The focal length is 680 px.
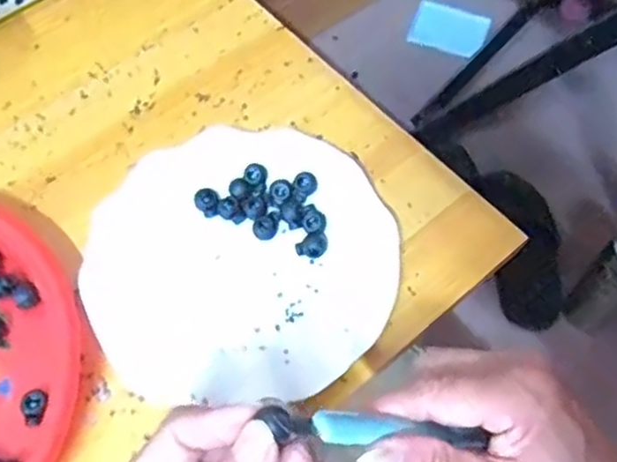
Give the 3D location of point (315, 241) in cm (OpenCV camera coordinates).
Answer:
(0.4, 0.6, 42.0)

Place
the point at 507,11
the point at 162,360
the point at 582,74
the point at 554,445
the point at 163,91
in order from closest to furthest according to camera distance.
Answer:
1. the point at 554,445
2. the point at 162,360
3. the point at 163,91
4. the point at 582,74
5. the point at 507,11

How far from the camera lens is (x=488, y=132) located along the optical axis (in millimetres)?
1192

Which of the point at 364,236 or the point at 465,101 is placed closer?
the point at 364,236

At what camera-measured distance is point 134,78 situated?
1.650ft

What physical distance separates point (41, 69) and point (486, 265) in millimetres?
354

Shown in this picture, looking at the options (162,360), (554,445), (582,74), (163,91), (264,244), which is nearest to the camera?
(554,445)

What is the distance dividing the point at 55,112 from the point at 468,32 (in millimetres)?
870

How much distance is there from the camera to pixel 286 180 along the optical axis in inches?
17.30

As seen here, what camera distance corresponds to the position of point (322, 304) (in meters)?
0.407

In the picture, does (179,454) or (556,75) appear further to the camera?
(556,75)

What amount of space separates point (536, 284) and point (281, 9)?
2.284ft

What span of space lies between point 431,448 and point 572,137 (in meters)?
0.925

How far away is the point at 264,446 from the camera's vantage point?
258 mm

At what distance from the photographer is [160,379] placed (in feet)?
1.237

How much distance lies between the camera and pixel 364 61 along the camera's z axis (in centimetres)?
131.2

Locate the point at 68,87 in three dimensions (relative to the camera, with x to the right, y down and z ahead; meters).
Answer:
(-0.177, -0.106, 0.499)

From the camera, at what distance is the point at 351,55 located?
131.5 centimetres

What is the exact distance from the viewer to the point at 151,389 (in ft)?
1.220

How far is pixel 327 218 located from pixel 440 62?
2.794 feet

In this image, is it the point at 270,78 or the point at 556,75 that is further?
the point at 556,75

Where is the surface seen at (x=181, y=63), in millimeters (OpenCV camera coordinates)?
(-96, -126, 509)

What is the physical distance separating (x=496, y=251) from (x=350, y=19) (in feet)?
3.134
